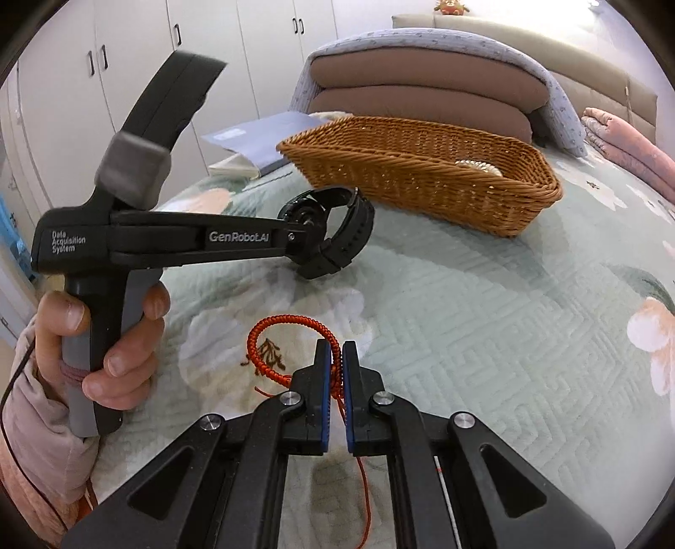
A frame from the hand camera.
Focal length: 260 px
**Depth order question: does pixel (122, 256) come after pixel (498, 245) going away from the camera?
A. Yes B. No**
B

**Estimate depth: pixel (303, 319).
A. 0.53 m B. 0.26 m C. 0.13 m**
C

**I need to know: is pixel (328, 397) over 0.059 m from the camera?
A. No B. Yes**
B

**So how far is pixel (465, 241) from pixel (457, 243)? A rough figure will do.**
0.01 m

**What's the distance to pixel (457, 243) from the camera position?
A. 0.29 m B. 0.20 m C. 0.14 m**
B

